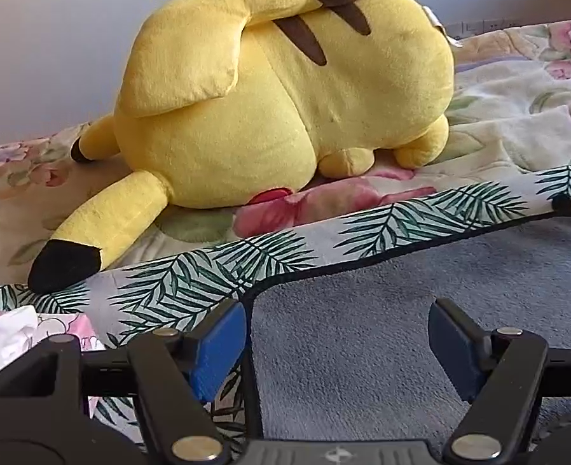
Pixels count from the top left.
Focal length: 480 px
100 mm — is point (162, 422) closer than that to the camera?
Answer:
Yes.
Distance from camera to point (301, 207): does it exceed 600 mm?
Answer:
No.
Compute the depth of point (442, 17) in camera coordinates. I need it in mm. Digits only.
Answer:
1385
